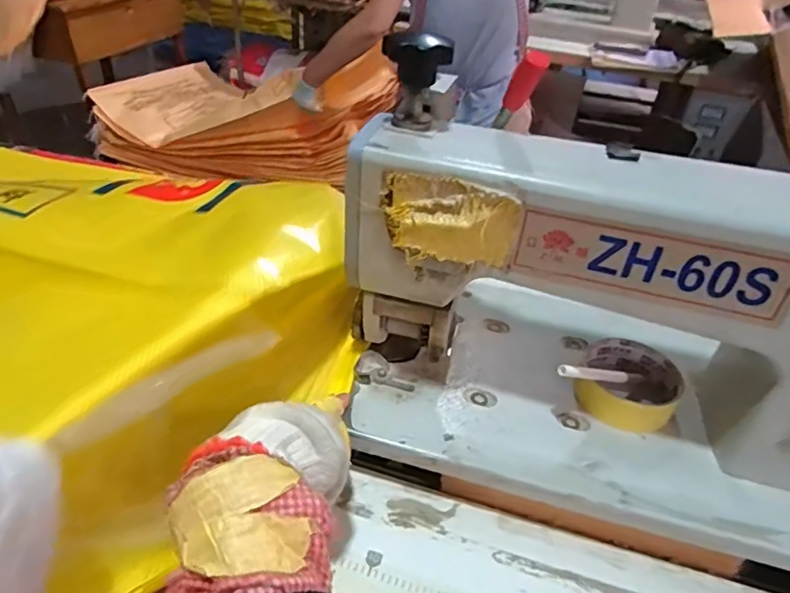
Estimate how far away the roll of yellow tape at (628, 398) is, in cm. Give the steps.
Edges: (584, 358), (678, 402)
Actual span ≈ 8.7 cm
Span in pixels = √((678 − 584)² + (402 − 358)²) = 104 px
Focal length ≈ 540 px
Distance = focal length × actual span / span in pixels = 540 × 8.7 / 104 = 45.2 cm
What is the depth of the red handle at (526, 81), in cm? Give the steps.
Edges: (541, 52), (507, 109)
Actual span ≈ 4.6 cm
Span in pixels = √((541 − 507)² + (109 − 52)²) = 66 px
Distance = focal length × actual span / span in pixels = 540 × 4.6 / 66 = 37.6 cm
